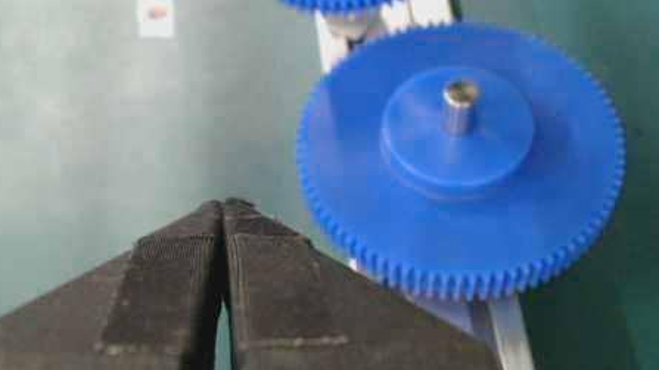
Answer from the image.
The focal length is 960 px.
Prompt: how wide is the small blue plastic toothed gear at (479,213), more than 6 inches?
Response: No

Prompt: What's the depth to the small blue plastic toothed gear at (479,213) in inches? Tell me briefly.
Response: Around 13.2 inches.

